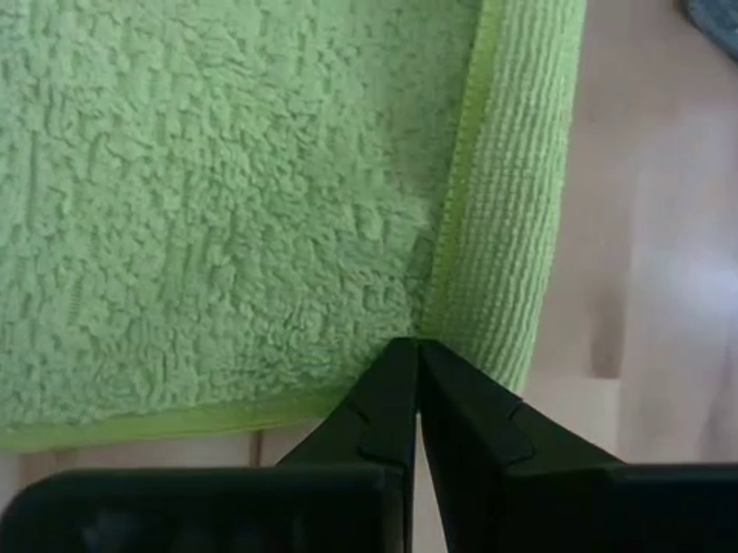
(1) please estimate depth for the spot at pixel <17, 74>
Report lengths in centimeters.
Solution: 9.6 cm
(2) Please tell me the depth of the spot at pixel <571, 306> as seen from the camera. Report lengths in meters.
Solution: 0.113 m
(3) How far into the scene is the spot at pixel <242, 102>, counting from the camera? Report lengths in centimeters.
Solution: 10.2 cm
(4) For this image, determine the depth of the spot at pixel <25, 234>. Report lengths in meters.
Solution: 0.096 m
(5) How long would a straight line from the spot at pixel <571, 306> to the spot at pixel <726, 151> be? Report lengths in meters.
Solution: 0.056 m
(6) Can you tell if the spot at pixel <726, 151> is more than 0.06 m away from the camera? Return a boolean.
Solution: true
